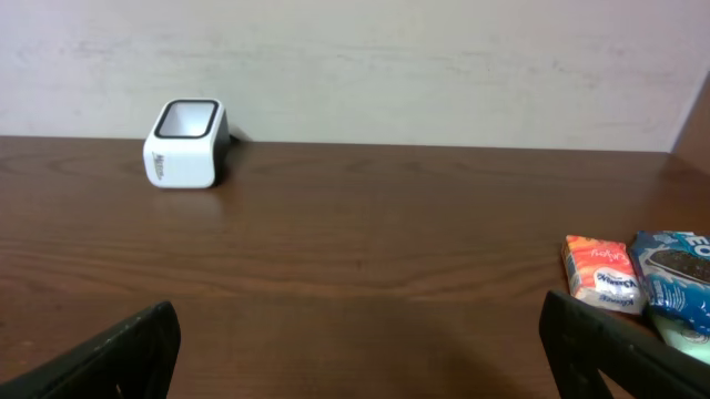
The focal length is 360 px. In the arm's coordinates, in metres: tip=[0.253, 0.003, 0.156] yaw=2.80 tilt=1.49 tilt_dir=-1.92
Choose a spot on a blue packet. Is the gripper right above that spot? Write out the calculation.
Blue packet: at (669, 254)
Going straight down, the gripper lands: below the picture
Offset right in the picture ≈ 0.268 m
Offset up in the picture ≈ 0.174 m
Picture right, in the arm's axes = (cos(yaw), sin(yaw)) = (cos(2.80), sin(2.80)) = (-0.942, 0.335)
Picture up, in the arm's axes = (-sin(yaw), cos(yaw)) = (-0.335, -0.942)
Move = offset right × picture right + offset up × picture up = 0.268 × (-0.942, 0.335) + 0.174 × (-0.335, -0.942) = (-0.311, -0.074) m
Target = tip + move = (0.253, 0.003) + (-0.311, -0.074) = (-0.058, -0.071) m
Distance to move = √((-0.311)² + (-0.074)²) = 0.320 m
Lined up (within 0.02 m)? 0.320 ≥ 0.02, so no
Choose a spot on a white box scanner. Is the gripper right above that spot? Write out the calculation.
White box scanner: at (185, 145)
Going straight down, the gripper lands: below the picture
Offset right in the picture ≈ -0.206 m
Offset up in the picture ≈ 0.351 m
Picture right, in the arm's axes = (cos(yaw), sin(yaw)) = (cos(2.80), sin(2.80)) = (-0.942, 0.335)
Picture up, in the arm's axes = (-sin(yaw), cos(yaw)) = (-0.335, -0.942)
Move = offset right × picture right + offset up × picture up = -0.206 × (-0.942, 0.335) + 0.351 × (-0.335, -0.942) = (0.076, -0.400) m
Target = tip + move = (0.253, 0.003) + (0.076, -0.400) = (0.329, -0.397) m
Distance to move = √(0.076² + (-0.400)²) = 0.407 m
Lined up (within 0.02 m)? 0.407 ≥ 0.02, so no
